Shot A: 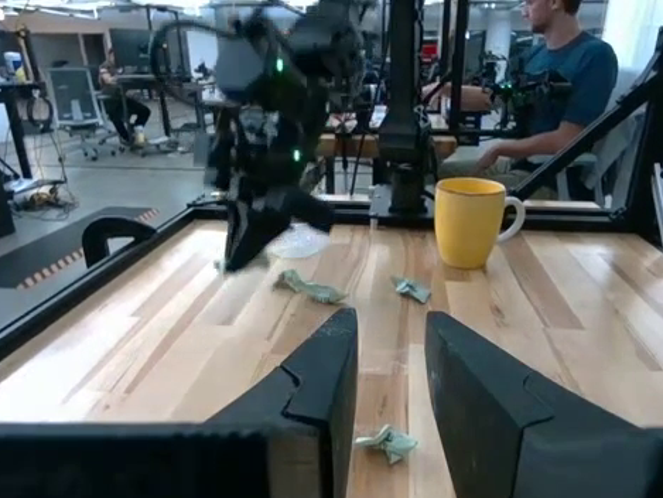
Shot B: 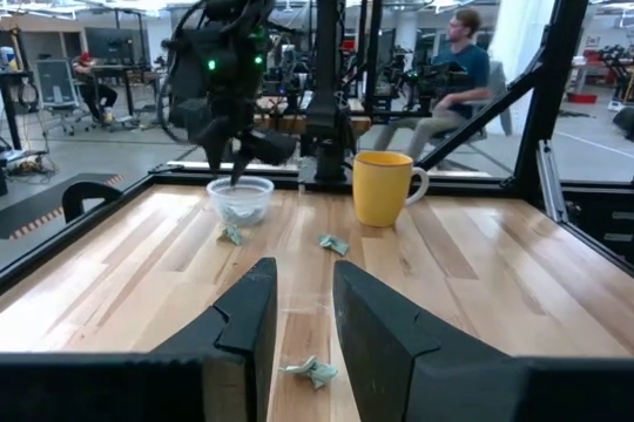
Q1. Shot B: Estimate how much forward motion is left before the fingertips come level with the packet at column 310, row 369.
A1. ~15.7 centimetres

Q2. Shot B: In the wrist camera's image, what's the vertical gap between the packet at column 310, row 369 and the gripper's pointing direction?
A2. down 17.5 centimetres

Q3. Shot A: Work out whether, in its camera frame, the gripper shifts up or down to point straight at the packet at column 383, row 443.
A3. down

